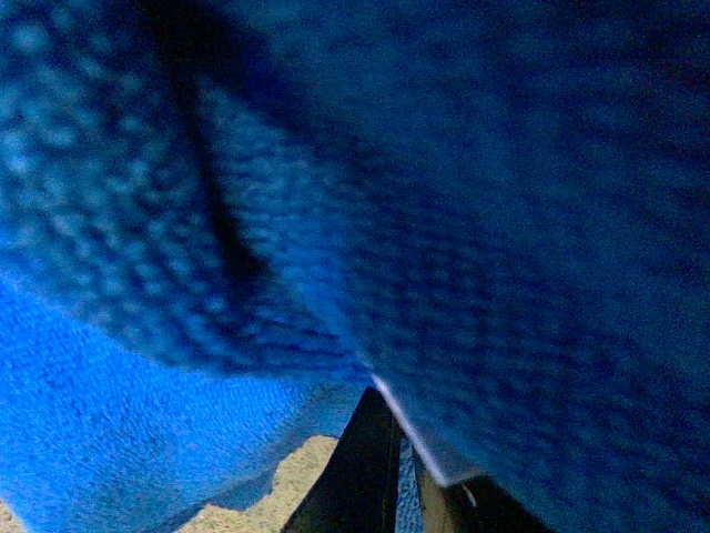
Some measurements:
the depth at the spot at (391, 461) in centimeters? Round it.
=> Roughly 7 centimeters.
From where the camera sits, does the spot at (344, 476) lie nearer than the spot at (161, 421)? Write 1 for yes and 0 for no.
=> 1
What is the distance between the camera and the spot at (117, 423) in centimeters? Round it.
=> Roughly 9 centimeters.
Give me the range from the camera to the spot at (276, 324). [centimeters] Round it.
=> Roughly 7 centimeters.
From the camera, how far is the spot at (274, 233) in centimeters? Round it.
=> Roughly 6 centimeters.
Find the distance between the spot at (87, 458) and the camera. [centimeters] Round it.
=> Roughly 9 centimeters.
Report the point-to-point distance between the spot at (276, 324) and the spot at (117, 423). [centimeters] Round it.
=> Roughly 5 centimeters.
